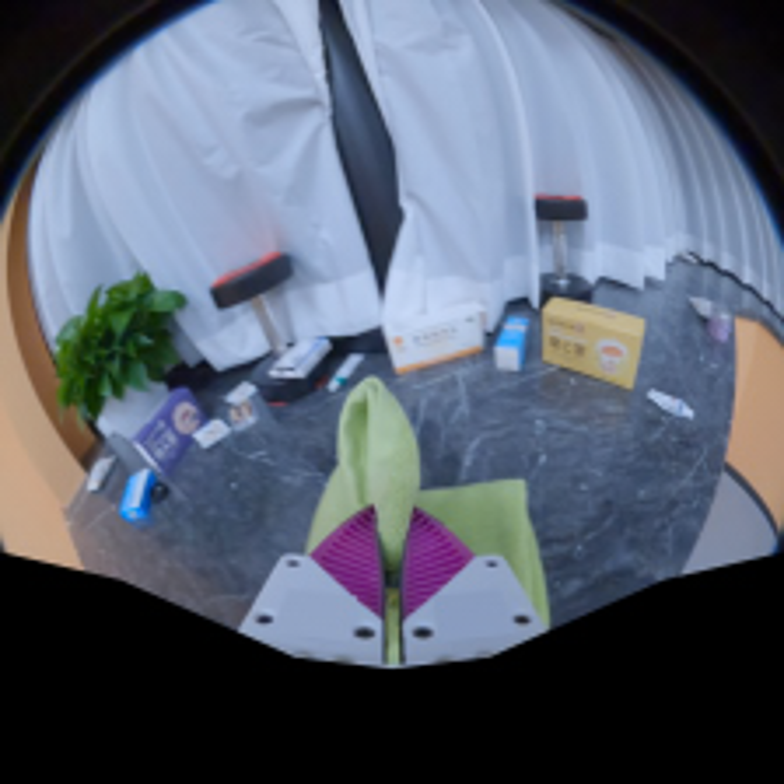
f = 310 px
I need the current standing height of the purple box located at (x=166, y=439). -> 0.089 metres
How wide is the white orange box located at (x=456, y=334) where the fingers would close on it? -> 0.088 metres
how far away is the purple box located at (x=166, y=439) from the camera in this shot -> 0.483 metres
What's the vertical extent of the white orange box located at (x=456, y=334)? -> 0.076 metres
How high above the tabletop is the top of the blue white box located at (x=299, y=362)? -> 0.075 metres
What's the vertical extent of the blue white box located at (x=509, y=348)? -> 0.042 metres
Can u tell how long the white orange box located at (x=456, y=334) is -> 0.173 metres
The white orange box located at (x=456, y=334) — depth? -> 0.530 metres
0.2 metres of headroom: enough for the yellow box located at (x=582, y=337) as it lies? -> yep
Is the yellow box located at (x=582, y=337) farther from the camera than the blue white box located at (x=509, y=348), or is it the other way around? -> the blue white box
